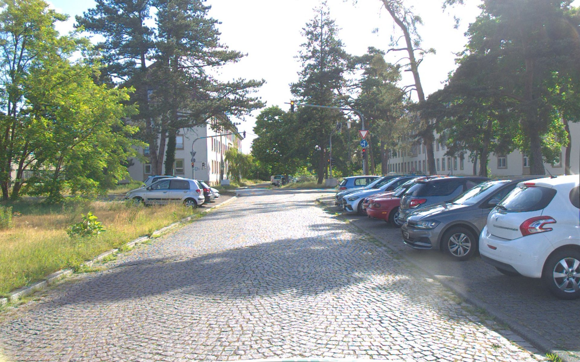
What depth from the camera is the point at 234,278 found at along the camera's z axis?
7254 mm

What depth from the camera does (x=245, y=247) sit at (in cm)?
1062

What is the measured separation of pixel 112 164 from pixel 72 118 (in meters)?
2.68

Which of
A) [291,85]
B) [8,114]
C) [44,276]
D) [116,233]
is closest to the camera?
[44,276]

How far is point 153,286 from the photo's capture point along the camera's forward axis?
23.2 ft

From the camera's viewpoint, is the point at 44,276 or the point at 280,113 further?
the point at 280,113

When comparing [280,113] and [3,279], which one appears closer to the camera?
[3,279]

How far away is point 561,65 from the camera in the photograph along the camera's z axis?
22.0 m

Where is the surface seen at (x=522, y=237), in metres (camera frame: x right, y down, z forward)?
(2.97, 0.74, 6.37)

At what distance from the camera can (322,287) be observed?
671cm

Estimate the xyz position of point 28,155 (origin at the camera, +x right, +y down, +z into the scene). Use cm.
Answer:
(-1237, -99, 2266)

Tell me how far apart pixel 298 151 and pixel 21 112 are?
150ft

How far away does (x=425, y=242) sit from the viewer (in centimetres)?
906

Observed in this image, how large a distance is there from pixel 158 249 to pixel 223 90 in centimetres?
3557

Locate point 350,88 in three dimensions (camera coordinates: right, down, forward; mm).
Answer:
(7195, -10969, 62488)

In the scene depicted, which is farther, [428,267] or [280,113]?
[280,113]

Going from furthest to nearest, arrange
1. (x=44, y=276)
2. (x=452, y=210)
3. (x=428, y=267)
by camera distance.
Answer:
(x=452, y=210) → (x=428, y=267) → (x=44, y=276)

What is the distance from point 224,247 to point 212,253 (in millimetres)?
752

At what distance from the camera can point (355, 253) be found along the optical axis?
31.5 ft

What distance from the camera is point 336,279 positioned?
282 inches

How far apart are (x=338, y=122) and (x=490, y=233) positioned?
54.8m

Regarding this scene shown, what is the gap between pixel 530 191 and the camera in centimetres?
704

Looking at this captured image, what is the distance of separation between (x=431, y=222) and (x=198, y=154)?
214 ft
